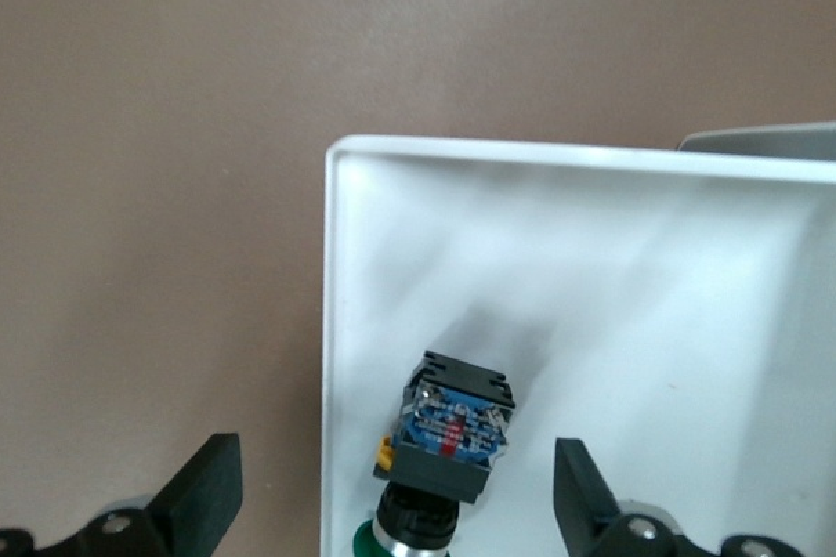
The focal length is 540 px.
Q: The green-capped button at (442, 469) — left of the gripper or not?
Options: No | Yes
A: No
